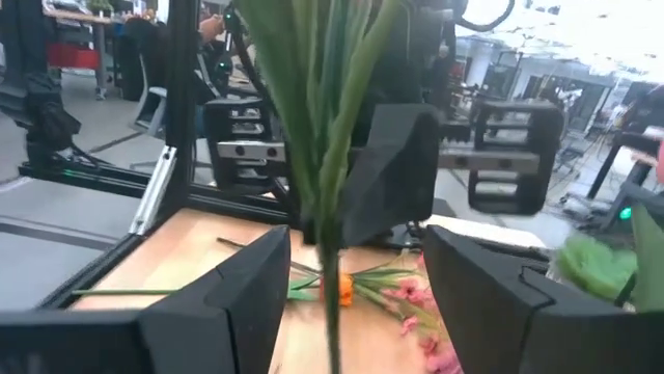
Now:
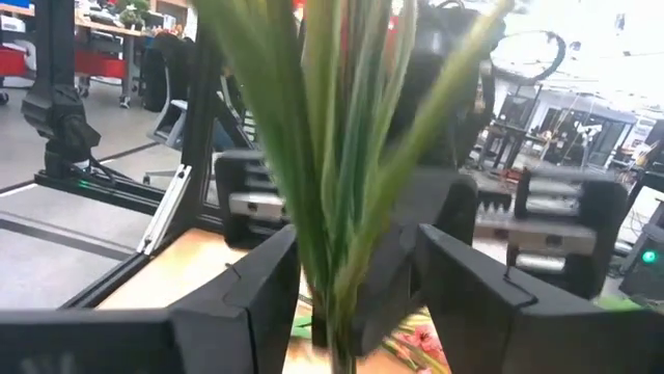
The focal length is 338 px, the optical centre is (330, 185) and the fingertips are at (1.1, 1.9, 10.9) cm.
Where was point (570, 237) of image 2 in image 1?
[518, 160]
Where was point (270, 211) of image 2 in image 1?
[256, 153]
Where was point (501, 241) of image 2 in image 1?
[462, 169]
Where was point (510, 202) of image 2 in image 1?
[470, 134]
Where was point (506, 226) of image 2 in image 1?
[465, 155]
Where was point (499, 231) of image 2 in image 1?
[460, 159]
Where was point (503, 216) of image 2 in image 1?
[463, 147]
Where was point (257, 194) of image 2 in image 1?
[244, 140]
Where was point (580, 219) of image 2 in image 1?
[529, 147]
